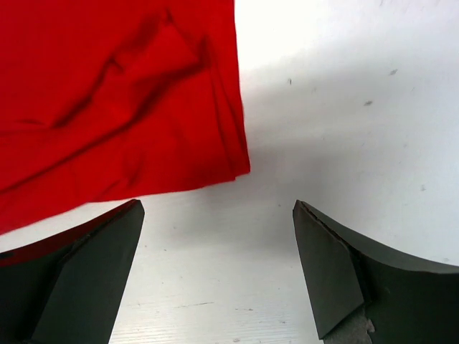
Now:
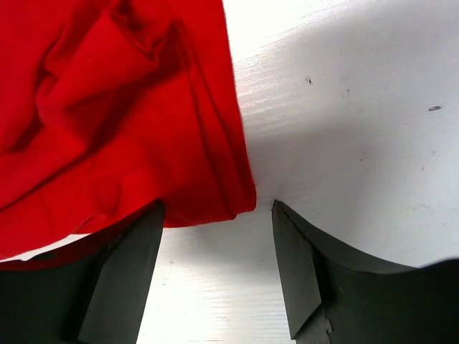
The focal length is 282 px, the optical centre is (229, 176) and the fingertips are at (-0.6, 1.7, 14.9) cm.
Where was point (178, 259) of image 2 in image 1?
[181, 225]
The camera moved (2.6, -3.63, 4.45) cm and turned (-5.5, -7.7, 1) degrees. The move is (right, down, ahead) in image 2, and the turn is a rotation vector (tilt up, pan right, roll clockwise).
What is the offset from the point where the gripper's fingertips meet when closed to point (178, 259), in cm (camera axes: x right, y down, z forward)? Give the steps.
Same point in image 1: (181, 225)
Lens distortion: small
Without the rotation = (181, 225) rotated by (5.5, 7.7, -1) degrees = (220, 197)
Parallax in y = 197 - 259 = -62 px
Pixels from centre = 197 - 176 = 21 px
Depth = (focal length * move down - pixels from centre * move ahead) / parallax = (282 * (-3.63) - 21 * 4.45) / (-62) = (-1023.66 - 93.45) / (-62) = -1117.11 / (-62) = 18.0 cm
Right of the camera = (x - centre x) * depth / focal length = (178 - 229) * 18.0 / 282 = -3.3 cm
Down from the camera = (y - centre y) * depth / focal length = (259 - 176) * 18.0 / 282 = 5.3 cm
Offset = (right, down, depth) - fingertips = (-3.3, 5.3, 18.0) - (-0.6, 1.7, 14.9) = (-2.7, 3.6, 3.1) cm
Between the fingers? no
